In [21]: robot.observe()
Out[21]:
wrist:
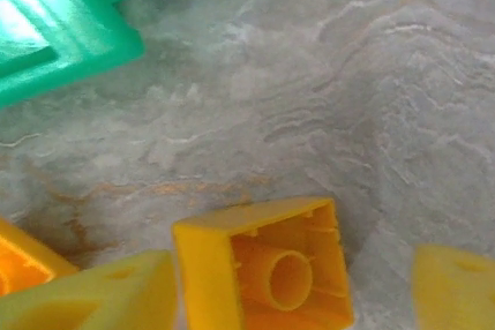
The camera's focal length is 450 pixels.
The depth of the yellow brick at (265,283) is 3.9 in.
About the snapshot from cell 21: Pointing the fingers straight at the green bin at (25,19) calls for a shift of 2.2 in left and 1.9 in up.
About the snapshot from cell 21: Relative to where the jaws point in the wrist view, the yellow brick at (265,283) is 0.3 in down.
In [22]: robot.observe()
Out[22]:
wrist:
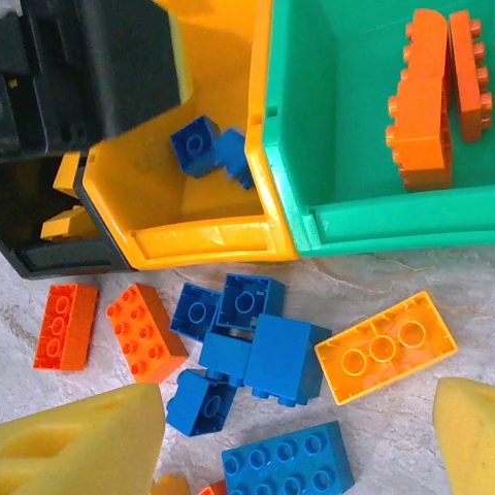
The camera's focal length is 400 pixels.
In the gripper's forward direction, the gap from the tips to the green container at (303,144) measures 5.6 in.
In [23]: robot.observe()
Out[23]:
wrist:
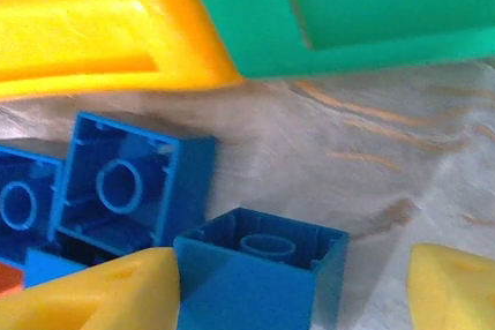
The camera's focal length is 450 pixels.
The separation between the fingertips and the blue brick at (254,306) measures 0.4 in.
